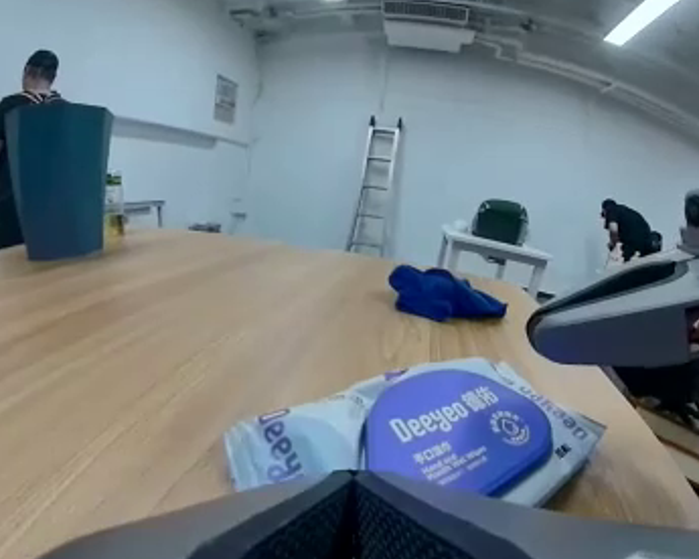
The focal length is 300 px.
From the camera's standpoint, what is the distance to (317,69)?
368.3 cm

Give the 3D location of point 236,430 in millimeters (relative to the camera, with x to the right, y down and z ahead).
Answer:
(-59, 77, 140)

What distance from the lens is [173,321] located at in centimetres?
27.9

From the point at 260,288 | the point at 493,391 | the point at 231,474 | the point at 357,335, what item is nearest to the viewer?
the point at 231,474

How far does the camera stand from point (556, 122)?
322.6 centimetres

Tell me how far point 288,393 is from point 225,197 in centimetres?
414.1

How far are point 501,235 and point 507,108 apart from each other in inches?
105.72

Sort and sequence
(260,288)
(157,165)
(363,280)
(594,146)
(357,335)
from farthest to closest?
(594,146) → (157,165) → (363,280) → (260,288) → (357,335)

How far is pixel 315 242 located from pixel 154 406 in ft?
13.36

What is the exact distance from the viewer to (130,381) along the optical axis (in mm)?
180

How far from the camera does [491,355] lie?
0.948ft

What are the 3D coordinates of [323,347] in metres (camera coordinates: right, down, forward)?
(-0.024, 0.061, 0.268)

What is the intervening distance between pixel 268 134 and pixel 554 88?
12.217ft

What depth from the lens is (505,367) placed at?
21.8cm

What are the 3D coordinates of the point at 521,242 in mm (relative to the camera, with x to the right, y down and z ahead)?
(1042, -248, 1726)

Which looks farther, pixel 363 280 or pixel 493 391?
pixel 363 280

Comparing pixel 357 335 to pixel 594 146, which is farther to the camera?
pixel 594 146

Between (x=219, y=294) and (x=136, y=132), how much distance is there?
2991 millimetres

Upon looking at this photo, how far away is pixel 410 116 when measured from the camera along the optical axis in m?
3.61

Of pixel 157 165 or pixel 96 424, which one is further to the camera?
pixel 157 165

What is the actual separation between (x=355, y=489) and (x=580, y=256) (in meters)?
4.54

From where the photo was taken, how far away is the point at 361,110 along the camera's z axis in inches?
145.67

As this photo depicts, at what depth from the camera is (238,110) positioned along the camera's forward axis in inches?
142.65
